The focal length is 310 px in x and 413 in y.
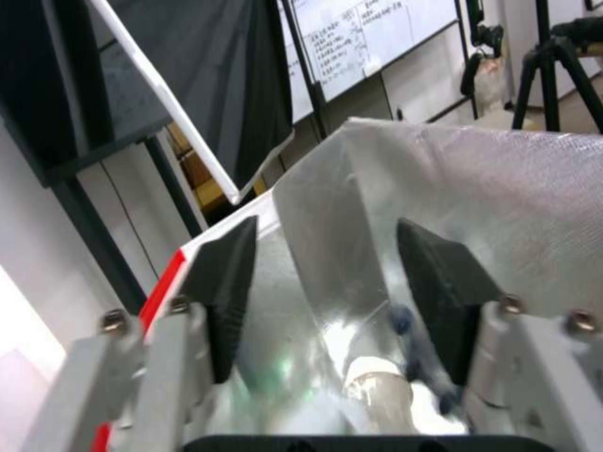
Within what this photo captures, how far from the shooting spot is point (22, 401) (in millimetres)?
676

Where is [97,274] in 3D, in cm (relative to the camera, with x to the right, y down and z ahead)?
(-56.4, 9.6, 83.0)

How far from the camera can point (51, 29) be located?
636mm

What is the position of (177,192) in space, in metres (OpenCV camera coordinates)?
(-0.514, -0.109, 1.246)

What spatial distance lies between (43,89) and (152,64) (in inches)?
10.32

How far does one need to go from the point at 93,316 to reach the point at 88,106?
1.304ft

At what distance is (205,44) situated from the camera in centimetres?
80.7

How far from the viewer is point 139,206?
111.0 centimetres

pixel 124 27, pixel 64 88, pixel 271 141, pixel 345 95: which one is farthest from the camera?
pixel 345 95

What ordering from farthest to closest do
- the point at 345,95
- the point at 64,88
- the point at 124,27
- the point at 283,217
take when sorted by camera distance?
the point at 345,95
the point at 124,27
the point at 64,88
the point at 283,217

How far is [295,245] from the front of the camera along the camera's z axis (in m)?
0.328

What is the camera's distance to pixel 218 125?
0.834 metres

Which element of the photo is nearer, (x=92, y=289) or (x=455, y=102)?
(x=92, y=289)

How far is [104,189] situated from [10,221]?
0.319m

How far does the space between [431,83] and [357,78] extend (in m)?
0.707

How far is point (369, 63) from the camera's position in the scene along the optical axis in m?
2.203

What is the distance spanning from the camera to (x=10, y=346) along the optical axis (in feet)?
2.137

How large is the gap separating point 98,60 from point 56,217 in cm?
31.7

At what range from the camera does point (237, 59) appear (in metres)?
0.821

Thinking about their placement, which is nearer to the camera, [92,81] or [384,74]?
[92,81]

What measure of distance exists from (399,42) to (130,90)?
1.925 m

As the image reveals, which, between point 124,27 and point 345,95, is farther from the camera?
point 345,95

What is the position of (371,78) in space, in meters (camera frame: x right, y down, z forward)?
(0.552, -0.891, 2.408)
